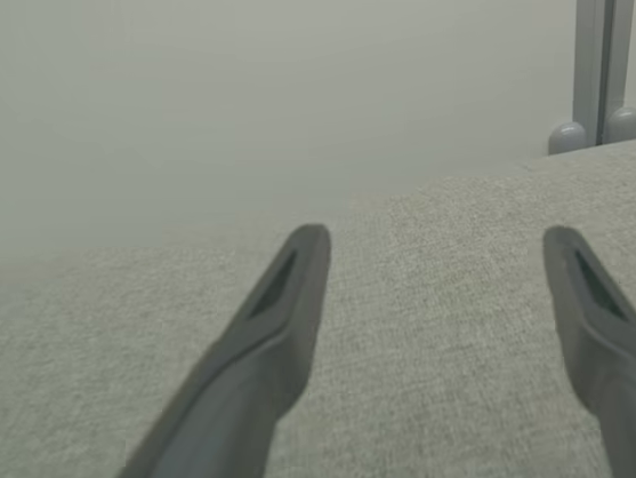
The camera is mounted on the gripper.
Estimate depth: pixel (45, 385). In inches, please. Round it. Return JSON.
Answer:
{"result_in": 8}
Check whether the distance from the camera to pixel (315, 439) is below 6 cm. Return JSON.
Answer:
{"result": false}
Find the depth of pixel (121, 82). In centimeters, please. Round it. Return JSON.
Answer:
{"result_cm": 51}
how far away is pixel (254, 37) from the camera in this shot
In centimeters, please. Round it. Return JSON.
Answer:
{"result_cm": 48}
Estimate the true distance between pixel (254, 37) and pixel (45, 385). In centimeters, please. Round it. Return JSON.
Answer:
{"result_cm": 36}
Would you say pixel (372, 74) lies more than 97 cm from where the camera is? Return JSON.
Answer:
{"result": false}
